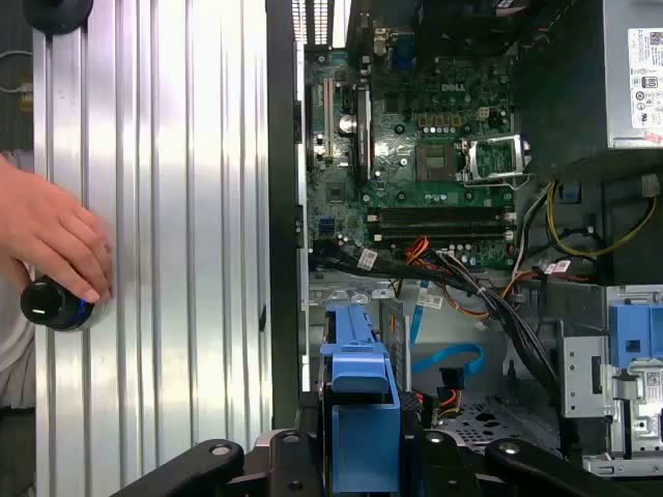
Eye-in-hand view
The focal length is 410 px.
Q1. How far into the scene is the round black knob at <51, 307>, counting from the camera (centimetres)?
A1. It's roughly 40.7 cm from the lens.

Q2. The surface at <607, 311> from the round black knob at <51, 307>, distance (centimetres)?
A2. Looks like 49.9 cm.

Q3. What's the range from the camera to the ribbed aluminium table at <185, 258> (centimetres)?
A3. It's about 46.5 cm away.

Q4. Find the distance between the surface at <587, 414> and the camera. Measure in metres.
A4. It's 0.306 m away.

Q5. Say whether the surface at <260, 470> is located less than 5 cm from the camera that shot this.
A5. No

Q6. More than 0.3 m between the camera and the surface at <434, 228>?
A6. Yes

